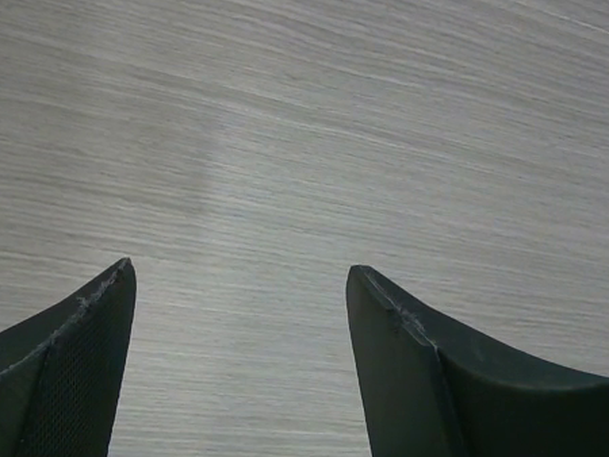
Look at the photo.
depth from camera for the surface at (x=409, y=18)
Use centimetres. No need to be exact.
Roughly 31 cm.
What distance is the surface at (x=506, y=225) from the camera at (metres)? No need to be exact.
About 0.37 m.
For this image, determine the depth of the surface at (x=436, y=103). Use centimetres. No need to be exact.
I'd say 33 cm.
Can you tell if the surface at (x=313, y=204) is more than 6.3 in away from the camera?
yes
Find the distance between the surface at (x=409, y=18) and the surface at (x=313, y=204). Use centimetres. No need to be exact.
12 cm
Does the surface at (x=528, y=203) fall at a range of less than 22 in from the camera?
yes
